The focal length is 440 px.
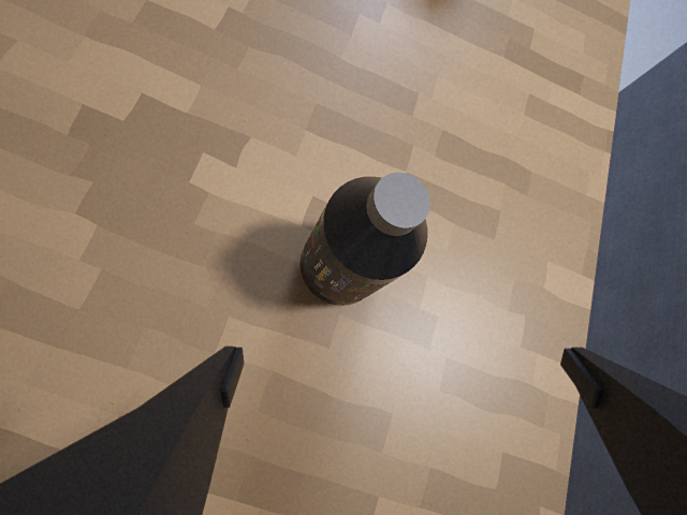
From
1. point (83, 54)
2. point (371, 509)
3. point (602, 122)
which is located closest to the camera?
point (371, 509)

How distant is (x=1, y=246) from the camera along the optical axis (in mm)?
295

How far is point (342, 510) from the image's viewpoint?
30.3 centimetres

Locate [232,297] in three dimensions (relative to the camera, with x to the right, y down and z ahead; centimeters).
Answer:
(-8.2, 3.0, 32.2)

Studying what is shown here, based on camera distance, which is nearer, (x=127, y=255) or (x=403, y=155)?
(x=127, y=255)

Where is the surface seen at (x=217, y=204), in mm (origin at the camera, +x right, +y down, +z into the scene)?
(-97, -41, 338)

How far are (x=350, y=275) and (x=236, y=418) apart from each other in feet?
0.445

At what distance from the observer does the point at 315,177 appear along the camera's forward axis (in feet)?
1.191

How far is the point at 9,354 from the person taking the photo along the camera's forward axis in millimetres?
280

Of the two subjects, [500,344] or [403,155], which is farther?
[403,155]

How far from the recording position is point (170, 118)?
34.7 cm

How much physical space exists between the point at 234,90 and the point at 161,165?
90mm

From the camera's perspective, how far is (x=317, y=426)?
313 millimetres

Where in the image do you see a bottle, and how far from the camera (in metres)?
[366, 237], 0.235 metres

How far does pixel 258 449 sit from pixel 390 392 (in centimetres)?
10.3

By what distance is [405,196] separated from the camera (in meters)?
0.221

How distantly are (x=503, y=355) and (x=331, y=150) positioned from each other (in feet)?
0.734

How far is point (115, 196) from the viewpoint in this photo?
321 millimetres
